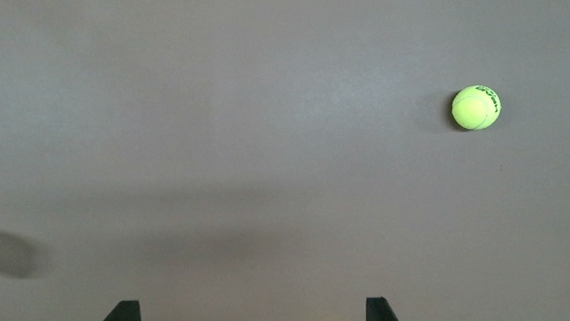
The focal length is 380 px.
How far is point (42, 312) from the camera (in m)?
0.671
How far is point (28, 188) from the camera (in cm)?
65.1
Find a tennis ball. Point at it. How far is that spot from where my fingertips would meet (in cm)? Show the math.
Where the fingertips would meet: pixel (254, 304), depth ≈ 16.4 cm
Tennis ball: pixel (476, 104), depth ≈ 56.5 cm
Ahead = object depth - fingertip depth = 56.5 - 16.4 = 40.1 cm
Right of the fingertips ≈ 30.4 cm
Down from the fingertips ≈ -15.0 cm
Total distance = √(ahead² + right² + down²) = √(40.1² + 30.4² + (-15.0)²) = 52.5 cm
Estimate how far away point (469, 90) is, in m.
0.577
